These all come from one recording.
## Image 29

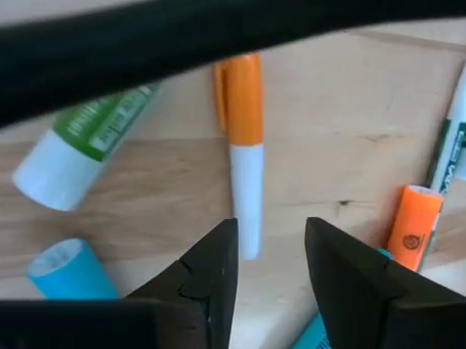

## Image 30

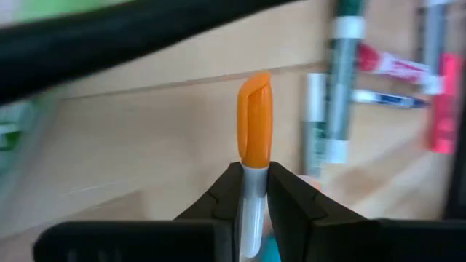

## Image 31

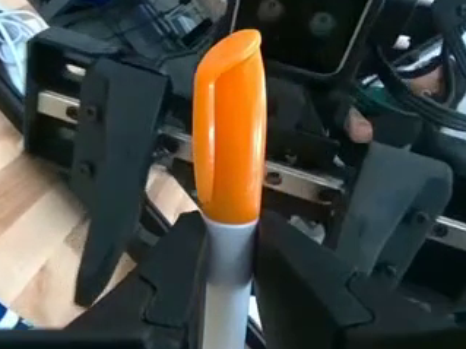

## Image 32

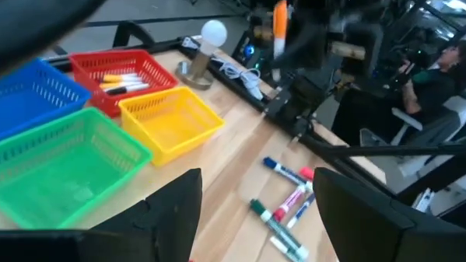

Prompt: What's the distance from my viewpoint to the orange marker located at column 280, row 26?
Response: 0.312 m.

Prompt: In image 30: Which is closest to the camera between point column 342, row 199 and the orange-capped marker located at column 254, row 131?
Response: The orange-capped marker located at column 254, row 131.

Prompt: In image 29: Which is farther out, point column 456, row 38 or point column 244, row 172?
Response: Point column 456, row 38.

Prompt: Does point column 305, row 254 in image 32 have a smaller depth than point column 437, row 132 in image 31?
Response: Nope.

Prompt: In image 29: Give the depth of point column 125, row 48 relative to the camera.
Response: 0.065 m.

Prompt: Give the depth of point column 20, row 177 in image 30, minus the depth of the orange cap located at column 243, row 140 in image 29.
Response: -0.035 m.

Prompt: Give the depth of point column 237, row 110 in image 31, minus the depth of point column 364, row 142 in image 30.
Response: -0.115 m.

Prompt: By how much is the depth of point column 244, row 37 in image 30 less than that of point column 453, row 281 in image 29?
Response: 0.107 m.

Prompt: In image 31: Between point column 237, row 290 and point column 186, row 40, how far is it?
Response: 2.866 m.

